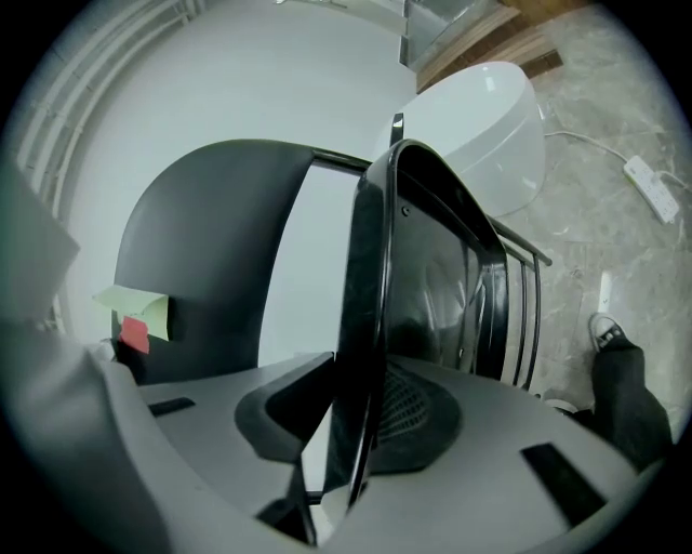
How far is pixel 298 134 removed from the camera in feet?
2.246

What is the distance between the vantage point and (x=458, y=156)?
0.349 metres

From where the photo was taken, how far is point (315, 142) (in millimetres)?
716

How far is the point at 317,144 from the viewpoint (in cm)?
72.1

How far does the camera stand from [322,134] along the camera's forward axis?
2.366 feet

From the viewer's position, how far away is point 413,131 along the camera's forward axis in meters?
0.490

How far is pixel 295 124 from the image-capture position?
670 mm

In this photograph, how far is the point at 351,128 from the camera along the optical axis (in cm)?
76.2
